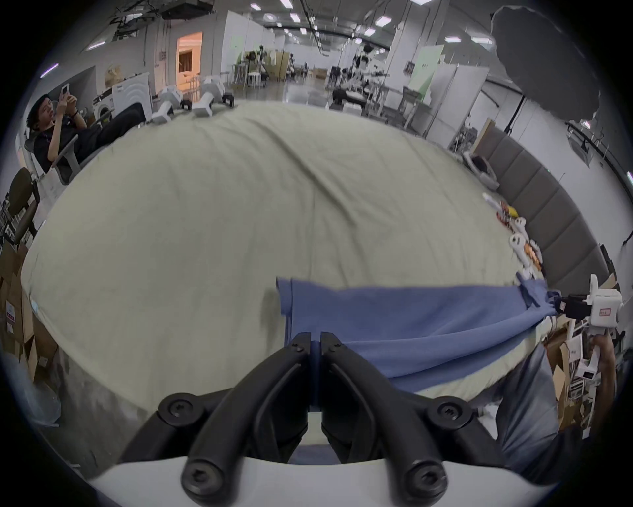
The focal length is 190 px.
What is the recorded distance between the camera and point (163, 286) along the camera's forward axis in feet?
0.562

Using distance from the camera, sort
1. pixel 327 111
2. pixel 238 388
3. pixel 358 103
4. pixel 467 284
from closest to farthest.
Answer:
pixel 238 388, pixel 467 284, pixel 327 111, pixel 358 103

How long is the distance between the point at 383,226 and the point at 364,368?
0.265 m

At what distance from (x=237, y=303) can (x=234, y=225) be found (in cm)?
11.2

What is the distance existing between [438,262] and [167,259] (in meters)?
0.410

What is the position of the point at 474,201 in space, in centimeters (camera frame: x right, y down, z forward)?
(57.8, -19.3, 50.7)

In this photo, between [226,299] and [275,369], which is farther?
[226,299]

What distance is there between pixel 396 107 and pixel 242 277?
5540 millimetres

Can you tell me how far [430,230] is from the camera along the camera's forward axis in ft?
1.069

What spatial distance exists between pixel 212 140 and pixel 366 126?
0.641m

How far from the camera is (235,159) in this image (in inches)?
13.33

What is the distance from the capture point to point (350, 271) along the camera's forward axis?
0.766 ft

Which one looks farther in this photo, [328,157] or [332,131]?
[332,131]

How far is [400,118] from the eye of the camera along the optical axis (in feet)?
11.446

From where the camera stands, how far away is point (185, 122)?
47.8 cm

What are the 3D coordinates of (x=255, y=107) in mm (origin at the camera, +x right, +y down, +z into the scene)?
(-265, -642, 629)

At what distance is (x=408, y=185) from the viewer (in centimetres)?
41.8

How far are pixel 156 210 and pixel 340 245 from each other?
302 millimetres

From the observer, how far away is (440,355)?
0.486 ft

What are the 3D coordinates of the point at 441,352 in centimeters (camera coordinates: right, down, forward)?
(13.1, 10.2, 14.9)

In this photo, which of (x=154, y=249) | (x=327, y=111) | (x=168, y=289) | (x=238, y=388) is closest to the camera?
(x=238, y=388)

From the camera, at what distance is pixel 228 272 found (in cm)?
20.0

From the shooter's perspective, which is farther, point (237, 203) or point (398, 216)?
point (398, 216)
